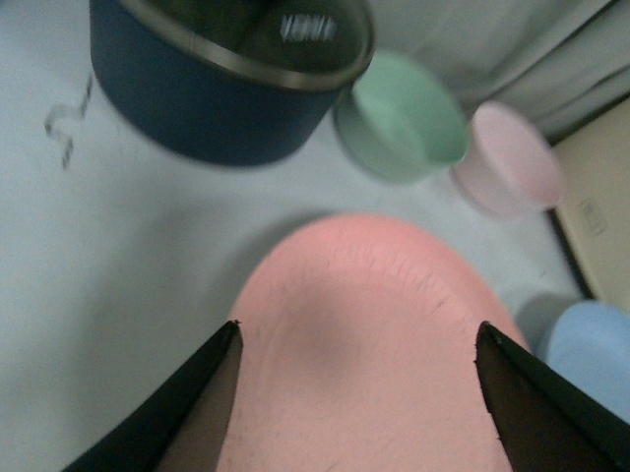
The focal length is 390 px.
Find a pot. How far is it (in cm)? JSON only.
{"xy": [221, 88], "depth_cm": 19.2}
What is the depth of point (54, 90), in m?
0.229
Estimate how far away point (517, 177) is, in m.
0.415
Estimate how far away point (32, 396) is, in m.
0.161
